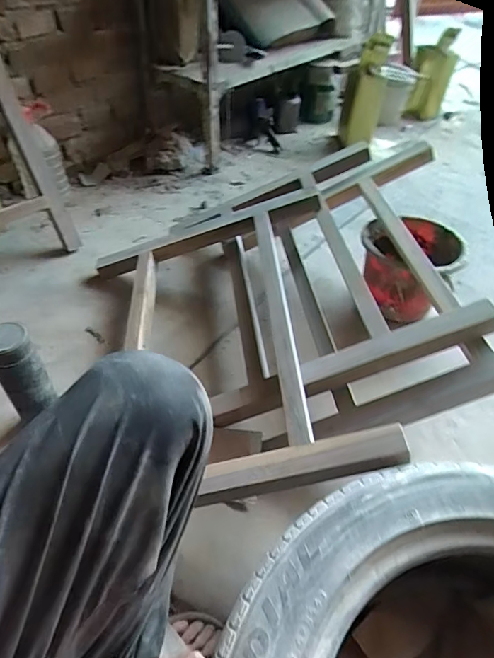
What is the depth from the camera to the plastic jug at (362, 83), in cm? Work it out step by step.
Opposite edges: (377, 32), (355, 144)
Actual span across the line of sight ≈ 42.5 cm
Apparent span = √((377 − 355)² + (144 − 32)²) = 114 px
Focal length ≈ 450 px
Depth = focal length × actual span ÷ apparent span = 450 × 42.5 ÷ 114 = 167.8 cm
